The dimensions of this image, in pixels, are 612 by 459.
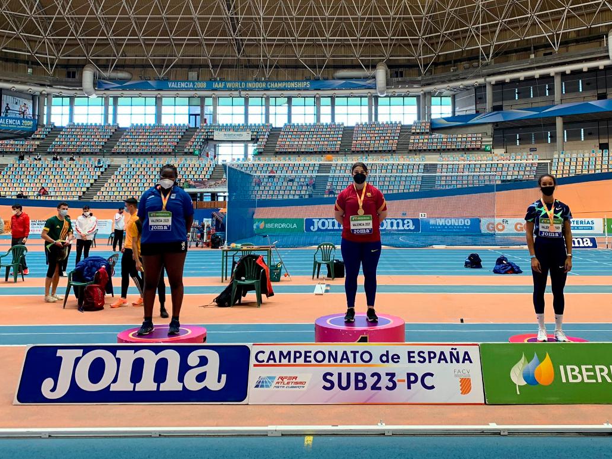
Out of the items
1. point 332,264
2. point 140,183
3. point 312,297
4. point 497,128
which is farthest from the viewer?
point 497,128

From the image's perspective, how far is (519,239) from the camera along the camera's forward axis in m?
22.3

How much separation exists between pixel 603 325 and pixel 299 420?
486 centimetres

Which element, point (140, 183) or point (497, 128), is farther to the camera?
point (497, 128)

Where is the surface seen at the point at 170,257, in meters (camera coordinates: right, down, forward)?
(-1.26, 0.26, 4.44)

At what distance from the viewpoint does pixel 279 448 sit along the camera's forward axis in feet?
8.86

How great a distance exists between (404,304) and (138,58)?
44383 millimetres

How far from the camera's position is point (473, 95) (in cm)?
4309

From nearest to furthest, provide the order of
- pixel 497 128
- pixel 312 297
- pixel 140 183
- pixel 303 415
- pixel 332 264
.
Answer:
pixel 303 415 → pixel 312 297 → pixel 332 264 → pixel 140 183 → pixel 497 128

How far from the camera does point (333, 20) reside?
40.0 metres

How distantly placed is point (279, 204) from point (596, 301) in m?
16.2

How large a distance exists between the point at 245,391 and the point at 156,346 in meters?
0.71

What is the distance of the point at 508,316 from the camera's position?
22.1ft

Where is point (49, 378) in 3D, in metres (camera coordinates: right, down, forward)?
(-1.81, 1.06, 3.43)

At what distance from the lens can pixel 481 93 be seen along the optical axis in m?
42.5

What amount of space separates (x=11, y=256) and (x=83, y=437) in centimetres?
1775

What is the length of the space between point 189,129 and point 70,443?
1752 inches

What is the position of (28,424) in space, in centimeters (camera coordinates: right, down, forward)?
(-176, 124, 308)

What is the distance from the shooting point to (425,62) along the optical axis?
4465cm

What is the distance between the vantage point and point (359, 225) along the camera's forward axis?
4.70 m

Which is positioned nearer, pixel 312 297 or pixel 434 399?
pixel 434 399

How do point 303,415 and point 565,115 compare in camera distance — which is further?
point 565,115

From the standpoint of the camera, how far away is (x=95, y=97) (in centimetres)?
4766
